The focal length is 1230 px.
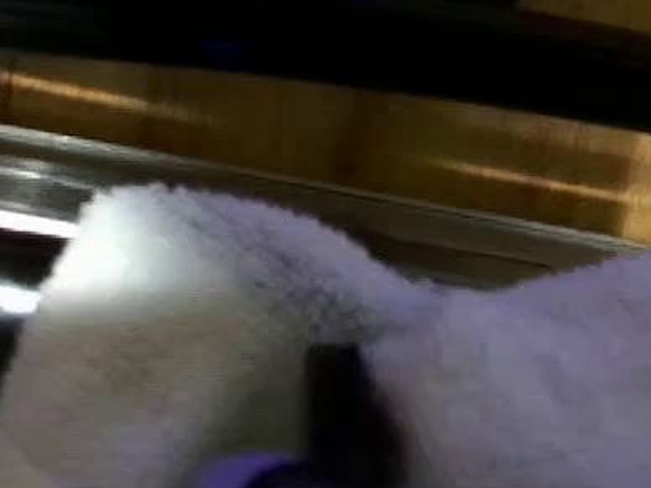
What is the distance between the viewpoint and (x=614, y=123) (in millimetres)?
284

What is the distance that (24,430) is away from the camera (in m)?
0.163

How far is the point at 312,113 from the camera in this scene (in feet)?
3.547

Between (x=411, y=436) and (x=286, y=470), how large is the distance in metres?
0.025

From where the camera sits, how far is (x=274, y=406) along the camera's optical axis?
0.159 metres

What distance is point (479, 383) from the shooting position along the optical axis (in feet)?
0.487

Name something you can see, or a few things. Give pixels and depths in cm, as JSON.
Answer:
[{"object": "cloth", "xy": [604, 428], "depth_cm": 14.8}, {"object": "oven handle", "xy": [203, 17], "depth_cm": 26.1}]

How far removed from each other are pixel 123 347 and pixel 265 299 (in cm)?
2.0

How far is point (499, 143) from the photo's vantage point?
1.129m

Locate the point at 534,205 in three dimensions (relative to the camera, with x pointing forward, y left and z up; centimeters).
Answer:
(114.3, -19.4, 3.6)

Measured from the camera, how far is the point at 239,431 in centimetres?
15.9

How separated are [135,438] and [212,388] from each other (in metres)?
0.012

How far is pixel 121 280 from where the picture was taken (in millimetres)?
164

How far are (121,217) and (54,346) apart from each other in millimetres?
19

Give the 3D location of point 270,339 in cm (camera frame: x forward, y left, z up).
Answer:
(16.0, 0.7, -1.2)
